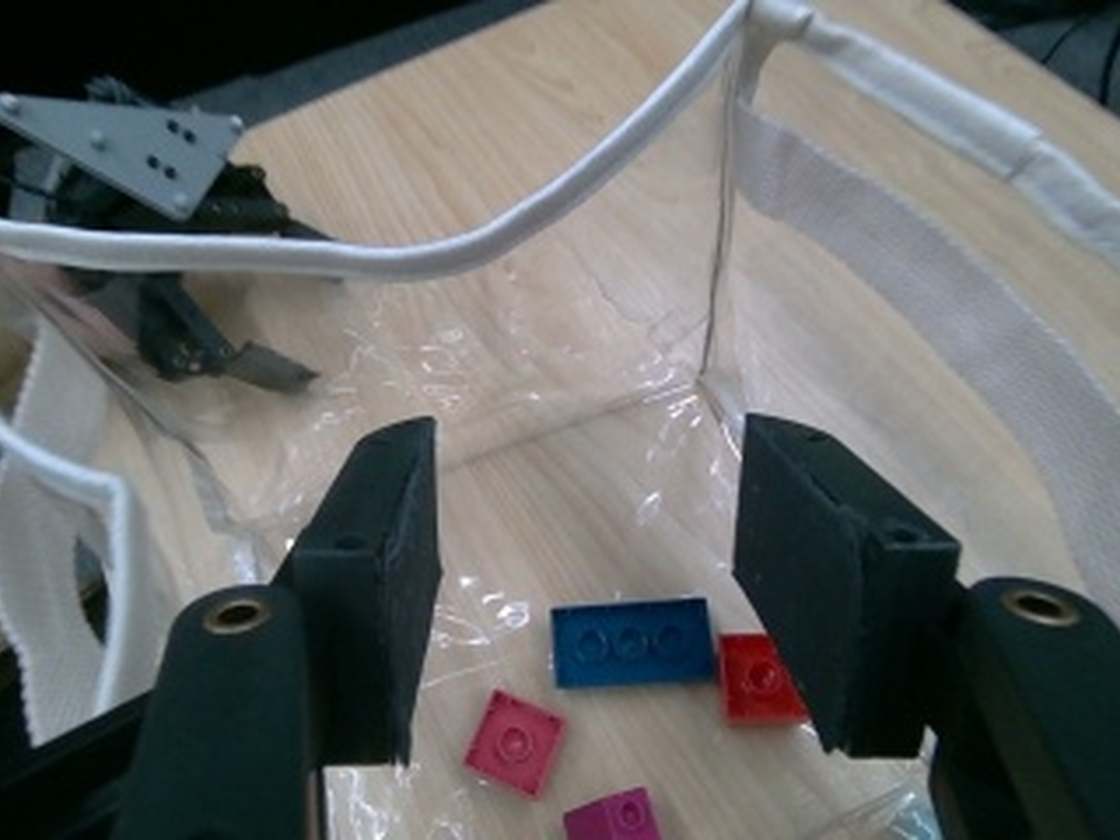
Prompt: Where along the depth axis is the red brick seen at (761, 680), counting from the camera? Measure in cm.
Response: 28.9

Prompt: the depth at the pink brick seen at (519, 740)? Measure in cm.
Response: 29.5

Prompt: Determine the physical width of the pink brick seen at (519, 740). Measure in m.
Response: 0.032

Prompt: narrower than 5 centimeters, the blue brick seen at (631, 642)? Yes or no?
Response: yes

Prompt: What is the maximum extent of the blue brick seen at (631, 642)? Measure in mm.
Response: 63

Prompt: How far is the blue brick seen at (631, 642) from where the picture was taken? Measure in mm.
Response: 307

